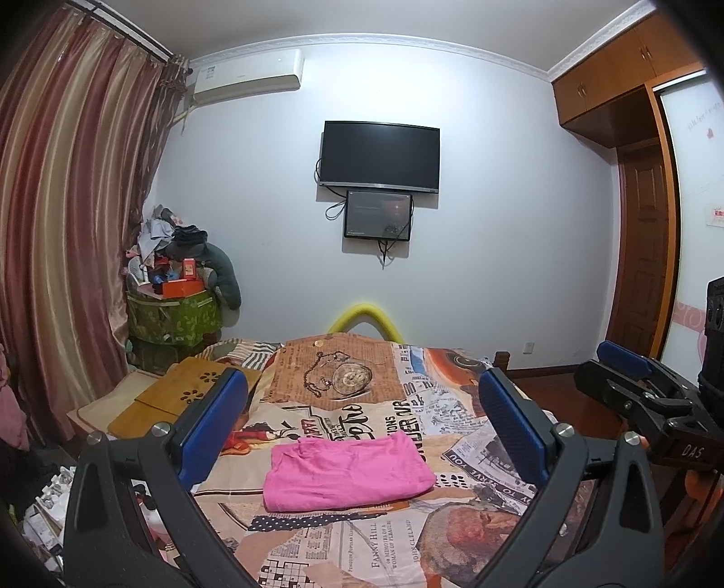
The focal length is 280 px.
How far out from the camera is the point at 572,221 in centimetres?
164.6

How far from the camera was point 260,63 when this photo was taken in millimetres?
1325

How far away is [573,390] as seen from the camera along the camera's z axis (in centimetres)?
164.7

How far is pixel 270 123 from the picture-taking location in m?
1.553

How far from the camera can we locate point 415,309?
176.9 centimetres

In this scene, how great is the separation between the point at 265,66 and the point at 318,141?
28.33 inches

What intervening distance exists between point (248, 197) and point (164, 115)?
3.458ft

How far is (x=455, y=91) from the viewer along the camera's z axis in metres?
1.492

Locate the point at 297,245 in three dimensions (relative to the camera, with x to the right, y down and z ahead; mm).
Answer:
(-413, -291, 1702)

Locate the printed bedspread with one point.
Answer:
(394, 547)

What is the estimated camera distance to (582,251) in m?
1.687

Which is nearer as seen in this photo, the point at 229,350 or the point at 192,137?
the point at 229,350

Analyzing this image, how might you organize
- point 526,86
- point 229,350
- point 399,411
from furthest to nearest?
point 526,86 > point 229,350 > point 399,411

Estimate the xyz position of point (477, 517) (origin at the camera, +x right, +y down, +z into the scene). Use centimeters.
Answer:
(16.2, 31.8, 27.0)

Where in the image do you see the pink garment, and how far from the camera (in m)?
(346, 473), 0.385 m

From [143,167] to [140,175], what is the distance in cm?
5.8

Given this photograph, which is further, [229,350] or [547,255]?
[547,255]

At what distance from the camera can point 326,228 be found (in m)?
1.682

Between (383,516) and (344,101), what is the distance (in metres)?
1.994
